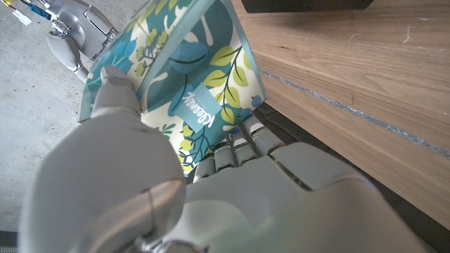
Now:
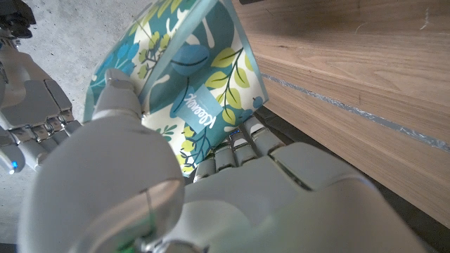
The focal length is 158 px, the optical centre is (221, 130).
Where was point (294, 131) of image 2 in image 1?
[293, 126]
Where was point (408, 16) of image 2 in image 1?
[392, 31]
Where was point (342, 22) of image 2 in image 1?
[337, 31]
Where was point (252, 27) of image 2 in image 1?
[255, 27]
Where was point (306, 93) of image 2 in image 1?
[305, 91]
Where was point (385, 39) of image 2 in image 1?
[374, 48]
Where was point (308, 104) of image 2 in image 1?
[306, 101]
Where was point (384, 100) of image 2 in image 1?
[374, 100]
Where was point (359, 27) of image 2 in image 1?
[352, 36]
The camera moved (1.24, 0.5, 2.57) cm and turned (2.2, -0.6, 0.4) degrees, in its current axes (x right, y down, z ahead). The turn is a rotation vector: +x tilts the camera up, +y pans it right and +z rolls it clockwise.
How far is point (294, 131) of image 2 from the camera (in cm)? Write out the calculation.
Match in image 1: (293, 126)
Lens distortion: small
With the camera's turn undone = (293, 126) rotated by (-2.2, 0.6, -0.4) degrees = (295, 132)
Parallax in x = 295 - 294 = 1 px, too small to triangulate
Depth: about 64.1 cm
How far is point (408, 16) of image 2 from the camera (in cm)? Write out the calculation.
Match in image 1: (392, 31)
Lens distortion: small, but non-square pixels can throw off triangulation
Depth: about 15.5 cm
